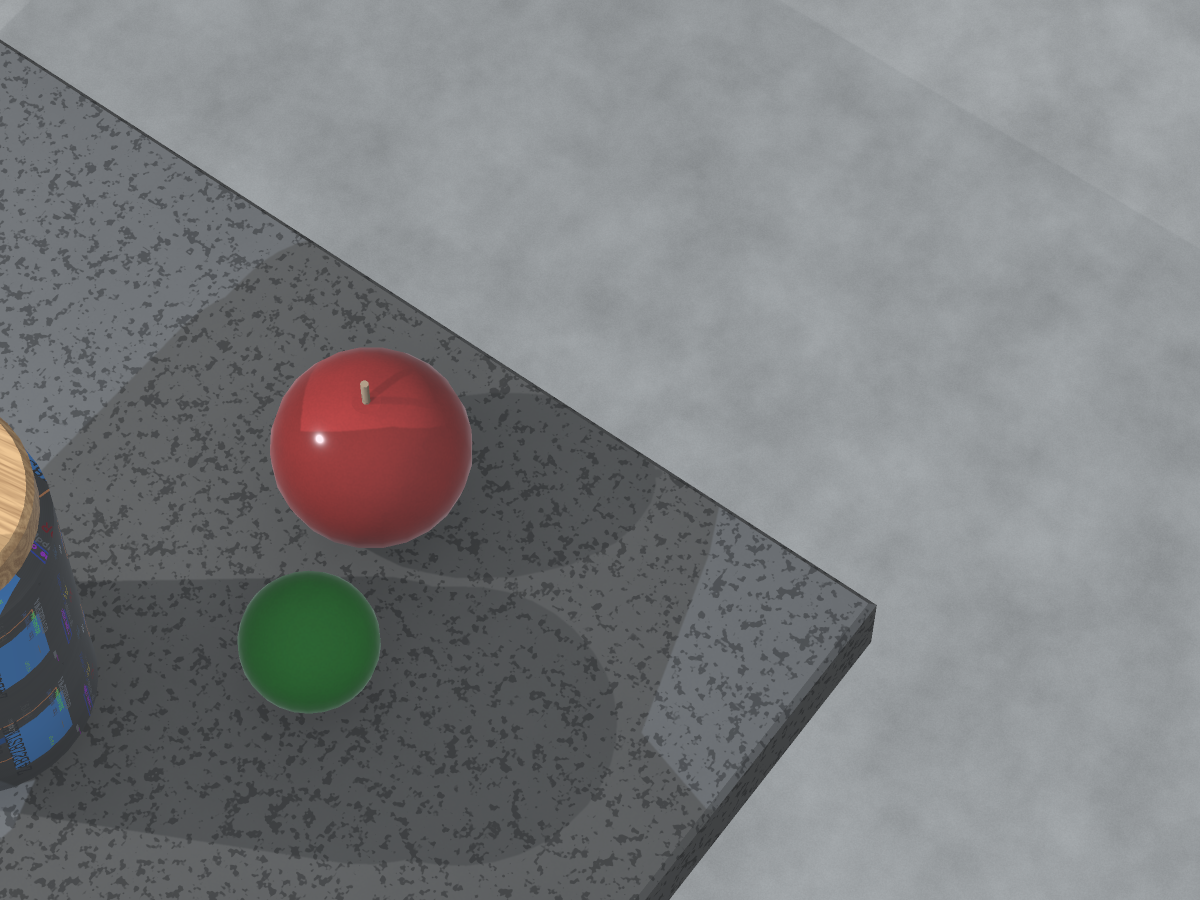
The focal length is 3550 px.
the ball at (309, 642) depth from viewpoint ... 104 centimeters.
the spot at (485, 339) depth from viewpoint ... 198 centimeters.
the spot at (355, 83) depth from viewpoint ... 207 centimeters.
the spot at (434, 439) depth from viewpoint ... 107 centimeters.
